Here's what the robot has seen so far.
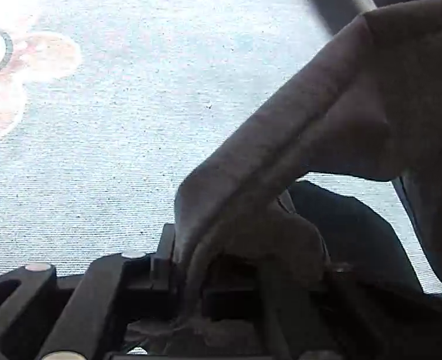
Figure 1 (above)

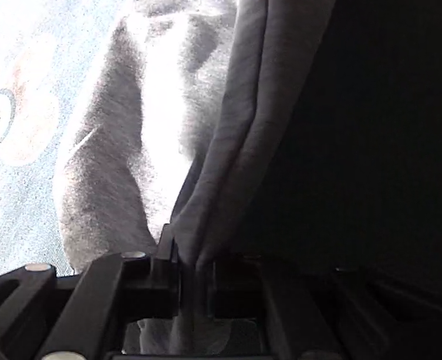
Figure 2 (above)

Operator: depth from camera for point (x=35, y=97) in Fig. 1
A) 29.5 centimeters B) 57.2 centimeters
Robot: A) 29.5 centimeters
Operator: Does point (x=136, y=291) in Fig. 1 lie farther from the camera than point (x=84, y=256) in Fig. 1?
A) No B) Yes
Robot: A) No
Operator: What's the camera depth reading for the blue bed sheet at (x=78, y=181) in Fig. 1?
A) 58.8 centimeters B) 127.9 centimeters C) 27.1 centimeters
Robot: C) 27.1 centimeters
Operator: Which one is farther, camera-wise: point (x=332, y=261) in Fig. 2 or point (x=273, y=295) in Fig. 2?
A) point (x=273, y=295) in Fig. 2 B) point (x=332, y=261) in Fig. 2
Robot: B) point (x=332, y=261) in Fig. 2
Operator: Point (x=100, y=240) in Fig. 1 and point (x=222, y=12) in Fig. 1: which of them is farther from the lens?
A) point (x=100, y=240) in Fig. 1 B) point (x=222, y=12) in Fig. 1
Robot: B) point (x=222, y=12) in Fig. 1
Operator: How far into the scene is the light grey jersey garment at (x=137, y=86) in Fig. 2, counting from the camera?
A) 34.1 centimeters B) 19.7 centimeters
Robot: B) 19.7 centimeters
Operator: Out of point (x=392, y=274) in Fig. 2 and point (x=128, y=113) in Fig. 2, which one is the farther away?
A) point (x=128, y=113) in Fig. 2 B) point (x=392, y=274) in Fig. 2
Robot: A) point (x=128, y=113) in Fig. 2
